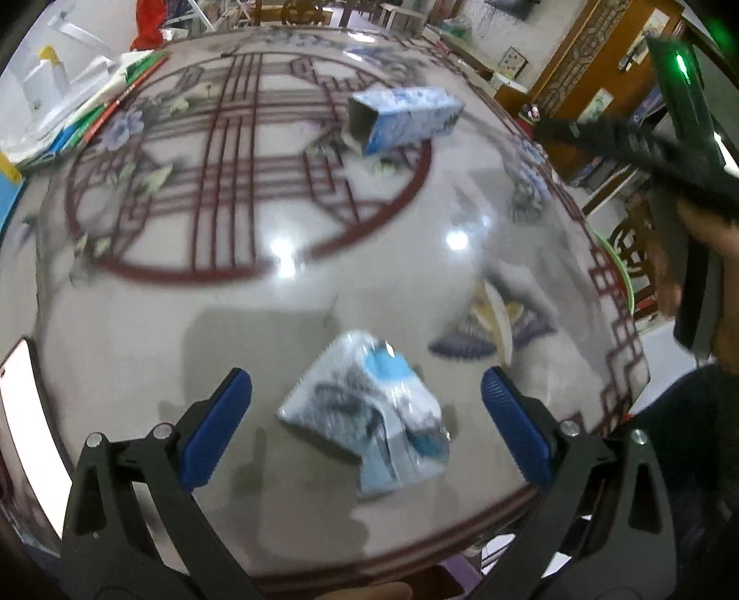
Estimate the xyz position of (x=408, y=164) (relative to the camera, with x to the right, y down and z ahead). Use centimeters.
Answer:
(3.9, -12.1, 25.4)

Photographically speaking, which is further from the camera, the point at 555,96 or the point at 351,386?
the point at 555,96

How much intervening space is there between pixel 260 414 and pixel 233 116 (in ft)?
0.929

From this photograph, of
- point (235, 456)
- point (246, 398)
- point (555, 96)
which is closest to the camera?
point (246, 398)

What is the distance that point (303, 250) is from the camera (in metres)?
0.188

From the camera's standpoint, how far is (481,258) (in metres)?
0.225

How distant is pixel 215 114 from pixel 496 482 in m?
0.418

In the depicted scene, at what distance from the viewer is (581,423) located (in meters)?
0.180

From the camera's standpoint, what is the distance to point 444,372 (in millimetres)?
175

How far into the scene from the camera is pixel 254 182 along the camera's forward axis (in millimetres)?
204

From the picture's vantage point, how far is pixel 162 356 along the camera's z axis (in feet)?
0.444

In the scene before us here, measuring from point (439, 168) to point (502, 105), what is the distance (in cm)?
261.4

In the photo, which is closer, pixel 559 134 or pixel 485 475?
pixel 559 134

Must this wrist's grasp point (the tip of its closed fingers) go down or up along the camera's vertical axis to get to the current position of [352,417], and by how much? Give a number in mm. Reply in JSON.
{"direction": "down", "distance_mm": 28}

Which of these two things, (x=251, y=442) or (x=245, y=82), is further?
(x=245, y=82)

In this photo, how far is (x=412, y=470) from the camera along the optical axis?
12.0 centimetres

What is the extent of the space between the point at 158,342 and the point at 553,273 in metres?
0.339

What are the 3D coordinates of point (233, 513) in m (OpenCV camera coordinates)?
(-0.075, 0.125, 0.109)

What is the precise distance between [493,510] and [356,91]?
0.453m

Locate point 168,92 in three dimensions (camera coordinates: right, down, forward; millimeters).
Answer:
(-268, -267, 240)

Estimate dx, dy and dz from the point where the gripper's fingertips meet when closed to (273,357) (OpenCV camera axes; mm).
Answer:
(-54, 4, 24)

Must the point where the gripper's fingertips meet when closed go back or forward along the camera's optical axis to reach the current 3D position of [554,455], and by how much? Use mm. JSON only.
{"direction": "back", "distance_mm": 73}

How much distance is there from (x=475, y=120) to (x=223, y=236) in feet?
1.244

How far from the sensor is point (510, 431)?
8.1 centimetres

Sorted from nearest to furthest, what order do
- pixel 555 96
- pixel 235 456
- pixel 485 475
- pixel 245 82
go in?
pixel 235 456
pixel 485 475
pixel 245 82
pixel 555 96

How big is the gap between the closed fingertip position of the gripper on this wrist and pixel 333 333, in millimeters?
45

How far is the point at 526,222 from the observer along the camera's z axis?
0.266 metres
